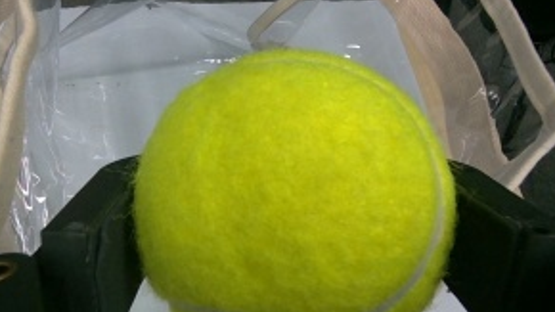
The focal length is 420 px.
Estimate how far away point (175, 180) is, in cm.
7.5
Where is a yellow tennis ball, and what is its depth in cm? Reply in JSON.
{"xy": [291, 211], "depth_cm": 6.8}
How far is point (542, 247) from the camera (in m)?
0.067
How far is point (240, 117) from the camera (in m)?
0.075
